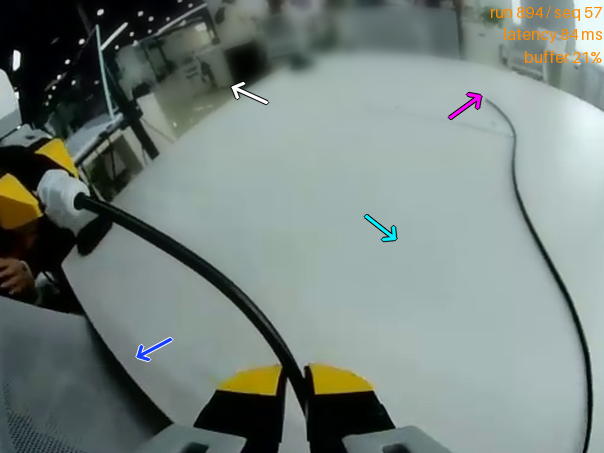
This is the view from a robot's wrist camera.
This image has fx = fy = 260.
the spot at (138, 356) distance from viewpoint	23 centimeters
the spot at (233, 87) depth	363 centimeters
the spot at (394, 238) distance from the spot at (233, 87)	418 centimeters
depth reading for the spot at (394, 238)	27 centimeters
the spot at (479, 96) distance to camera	48 centimeters
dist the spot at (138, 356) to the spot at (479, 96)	81 centimeters
